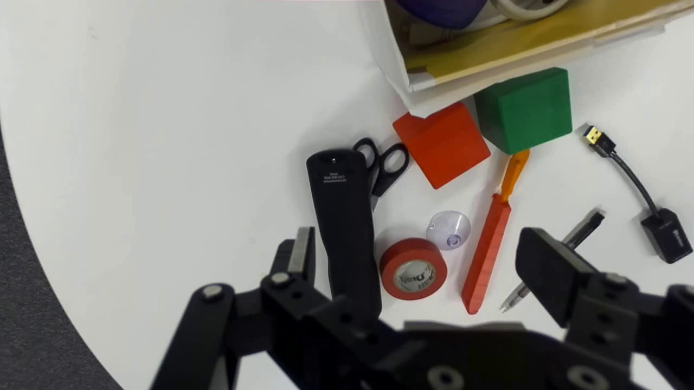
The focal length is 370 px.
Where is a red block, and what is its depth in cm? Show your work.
Position in the image: (445, 144)
Opposite edges: (412, 157), (473, 119)
Size in pixels = √((473 - 412)² + (157 - 119)²) = 72 px
True size ≈ 5.1 cm
Distance = focal length × true size / size in pixels = 370 × 5.1 / 72 = 26.2 cm
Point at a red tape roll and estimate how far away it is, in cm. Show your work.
Position in the image: (413, 251)
Opposite edges: (382, 284), (441, 254)
Size in pixels = √((441 - 382)² + (284 - 254)²) = 66 px
True size ≈ 6.5 cm
Distance = focal length × true size / size in pixels = 370 × 6.5 / 66 = 36.4 cm
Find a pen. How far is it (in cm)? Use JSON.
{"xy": [586, 229], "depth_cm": 37.5}
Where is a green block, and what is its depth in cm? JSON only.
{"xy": [534, 108], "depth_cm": 26.4}
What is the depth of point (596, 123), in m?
0.33
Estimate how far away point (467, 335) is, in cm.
8.7
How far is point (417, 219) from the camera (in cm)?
36.0
